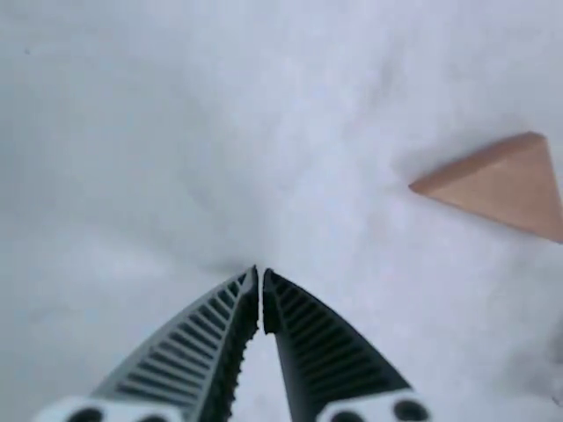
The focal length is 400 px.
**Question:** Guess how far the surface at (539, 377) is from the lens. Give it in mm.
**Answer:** The depth is 142 mm.

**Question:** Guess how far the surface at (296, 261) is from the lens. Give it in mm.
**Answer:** The depth is 124 mm.

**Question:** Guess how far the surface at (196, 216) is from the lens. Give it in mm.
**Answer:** The depth is 119 mm.

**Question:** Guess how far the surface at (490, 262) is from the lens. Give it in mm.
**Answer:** The depth is 124 mm.

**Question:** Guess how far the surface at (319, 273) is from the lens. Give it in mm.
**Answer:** The depth is 126 mm.

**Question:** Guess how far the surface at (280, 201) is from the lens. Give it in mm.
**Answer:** The depth is 116 mm.

